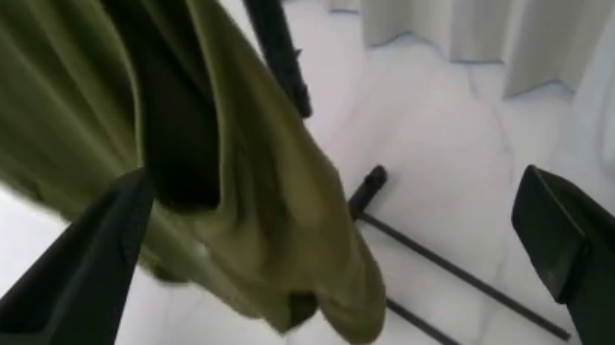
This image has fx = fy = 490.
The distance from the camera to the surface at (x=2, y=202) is 1.44 m.
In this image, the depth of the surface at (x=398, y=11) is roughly 1.40 m.
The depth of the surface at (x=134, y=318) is 1.17 m.
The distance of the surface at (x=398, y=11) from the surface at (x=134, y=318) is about 1.08 m.
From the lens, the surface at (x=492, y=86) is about 1.34 m away.
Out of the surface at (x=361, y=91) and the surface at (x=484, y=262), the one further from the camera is the surface at (x=361, y=91).
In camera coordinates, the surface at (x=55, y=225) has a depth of 1.36 m.
